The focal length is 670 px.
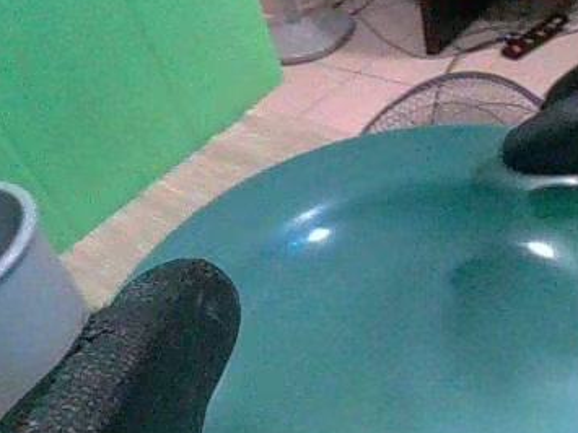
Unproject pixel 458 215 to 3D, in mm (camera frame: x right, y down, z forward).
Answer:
(72, 0, 276)

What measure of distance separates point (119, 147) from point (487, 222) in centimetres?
21.7

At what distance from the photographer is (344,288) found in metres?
0.274

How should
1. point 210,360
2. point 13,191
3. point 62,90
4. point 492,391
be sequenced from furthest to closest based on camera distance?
point 62,90 → point 13,191 → point 492,391 → point 210,360

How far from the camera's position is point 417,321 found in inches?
9.97

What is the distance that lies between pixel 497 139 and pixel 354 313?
3.76 inches

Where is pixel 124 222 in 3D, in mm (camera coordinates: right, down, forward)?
(-93, 4, 393)

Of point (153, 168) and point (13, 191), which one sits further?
point (153, 168)

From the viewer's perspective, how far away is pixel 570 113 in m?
0.230

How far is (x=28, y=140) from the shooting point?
1.160 feet

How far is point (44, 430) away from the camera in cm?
6.4

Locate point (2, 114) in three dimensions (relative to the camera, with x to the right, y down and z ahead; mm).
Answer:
(-138, -49, 342)

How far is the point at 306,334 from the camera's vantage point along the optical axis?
0.264 m

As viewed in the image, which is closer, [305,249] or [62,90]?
[305,249]

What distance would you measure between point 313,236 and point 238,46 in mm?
181

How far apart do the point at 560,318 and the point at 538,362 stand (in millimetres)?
21

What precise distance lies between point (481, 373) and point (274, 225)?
0.111 meters

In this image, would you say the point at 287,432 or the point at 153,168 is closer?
the point at 287,432

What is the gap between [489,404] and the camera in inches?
8.63

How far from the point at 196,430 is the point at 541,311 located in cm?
18.7

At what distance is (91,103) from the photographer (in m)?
0.370

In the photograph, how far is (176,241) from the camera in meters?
0.289

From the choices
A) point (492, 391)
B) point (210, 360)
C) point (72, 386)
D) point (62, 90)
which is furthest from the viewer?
point (62, 90)
